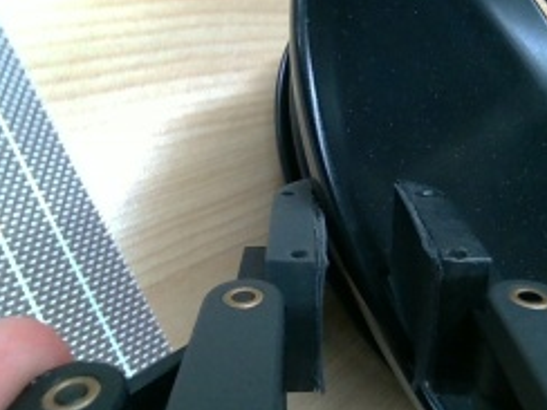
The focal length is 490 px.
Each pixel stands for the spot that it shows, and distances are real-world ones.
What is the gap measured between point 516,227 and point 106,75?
6.62 inches

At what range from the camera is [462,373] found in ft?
0.259

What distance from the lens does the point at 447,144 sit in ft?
0.611

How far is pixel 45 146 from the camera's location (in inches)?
5.80

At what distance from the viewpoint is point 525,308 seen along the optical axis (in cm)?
6.5

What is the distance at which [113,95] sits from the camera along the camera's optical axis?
0.166 meters

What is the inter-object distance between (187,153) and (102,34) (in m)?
0.052

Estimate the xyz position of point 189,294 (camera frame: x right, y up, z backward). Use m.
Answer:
(-0.025, -0.027, -0.150)

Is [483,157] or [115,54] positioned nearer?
[115,54]

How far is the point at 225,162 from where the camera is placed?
177 millimetres

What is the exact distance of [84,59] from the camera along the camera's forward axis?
0.167 metres

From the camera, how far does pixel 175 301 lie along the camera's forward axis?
5.79 inches

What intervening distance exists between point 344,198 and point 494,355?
4.2 cm

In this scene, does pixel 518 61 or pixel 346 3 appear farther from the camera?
pixel 518 61

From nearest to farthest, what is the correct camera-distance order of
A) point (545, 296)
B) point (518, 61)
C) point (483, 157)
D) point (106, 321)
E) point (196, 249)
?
1. point (545, 296)
2. point (106, 321)
3. point (196, 249)
4. point (483, 157)
5. point (518, 61)

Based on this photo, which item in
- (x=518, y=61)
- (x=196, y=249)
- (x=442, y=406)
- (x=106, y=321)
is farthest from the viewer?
(x=518, y=61)

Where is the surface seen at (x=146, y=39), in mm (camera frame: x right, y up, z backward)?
(-46, 61, -183)

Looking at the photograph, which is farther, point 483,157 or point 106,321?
point 483,157

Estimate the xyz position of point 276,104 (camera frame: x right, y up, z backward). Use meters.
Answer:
(0.002, 0.041, -0.198)

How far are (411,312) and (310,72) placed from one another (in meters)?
0.055

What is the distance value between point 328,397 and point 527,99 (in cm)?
16.4

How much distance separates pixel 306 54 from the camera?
10.8cm

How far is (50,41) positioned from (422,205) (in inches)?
5.30
